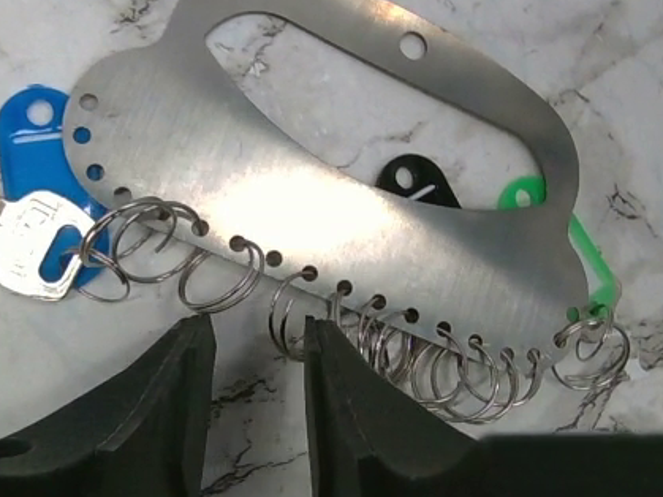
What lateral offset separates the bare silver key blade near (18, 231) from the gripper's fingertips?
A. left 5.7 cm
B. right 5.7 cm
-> A
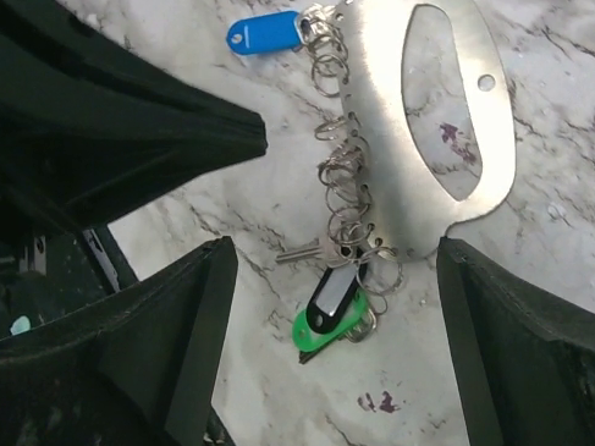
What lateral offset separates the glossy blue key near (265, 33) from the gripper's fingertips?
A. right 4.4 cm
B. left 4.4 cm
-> B
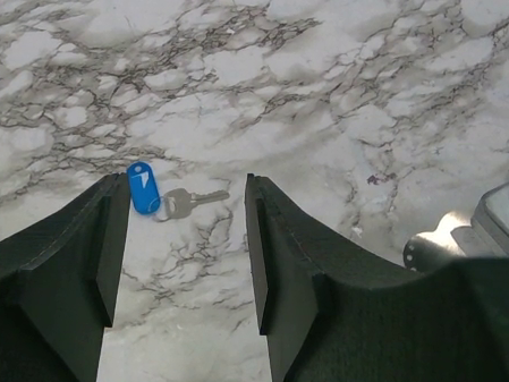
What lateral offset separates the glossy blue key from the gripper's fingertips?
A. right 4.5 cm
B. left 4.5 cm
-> B
